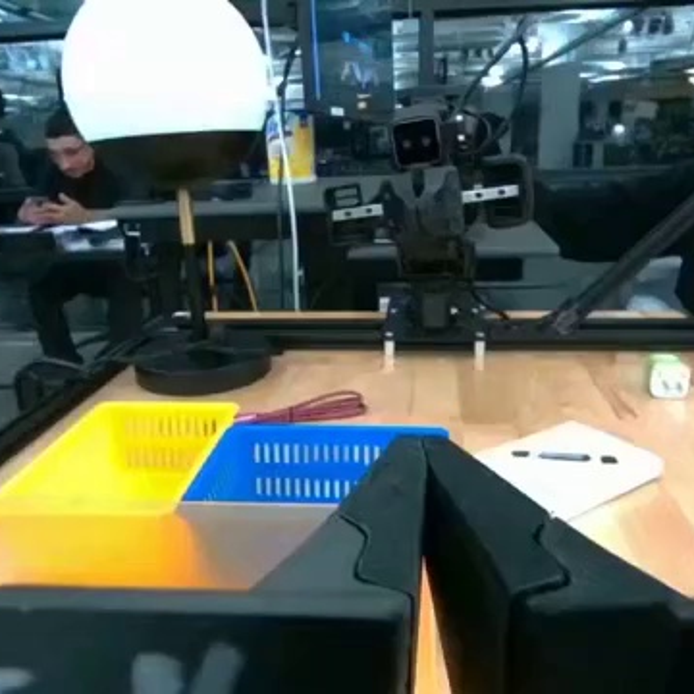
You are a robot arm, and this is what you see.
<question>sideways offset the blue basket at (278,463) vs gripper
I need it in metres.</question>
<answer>About 0.059 metres to the left, I think.</answer>
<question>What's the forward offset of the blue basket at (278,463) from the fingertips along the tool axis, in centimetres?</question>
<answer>The blue basket at (278,463): 29.1 centimetres.</answer>
